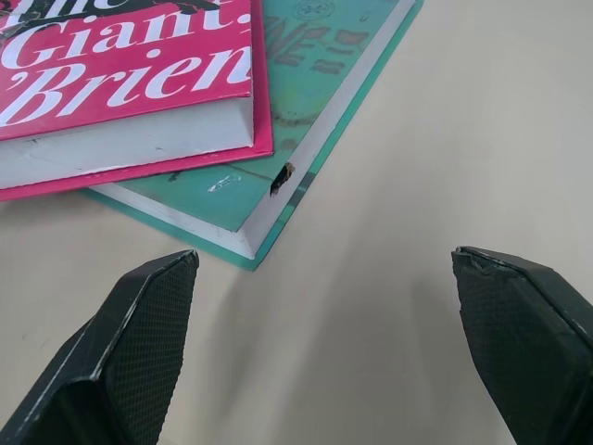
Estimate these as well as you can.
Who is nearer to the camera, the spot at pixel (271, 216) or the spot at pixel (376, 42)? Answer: spot at pixel (271, 216)
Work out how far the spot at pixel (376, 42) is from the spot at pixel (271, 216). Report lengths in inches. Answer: 4.7
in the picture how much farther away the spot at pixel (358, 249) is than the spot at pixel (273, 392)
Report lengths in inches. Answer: 1.0
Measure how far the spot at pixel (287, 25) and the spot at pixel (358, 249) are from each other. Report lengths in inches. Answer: 5.4
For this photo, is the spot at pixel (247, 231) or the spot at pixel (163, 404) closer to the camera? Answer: spot at pixel (163, 404)
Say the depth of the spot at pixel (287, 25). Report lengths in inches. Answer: 7.9
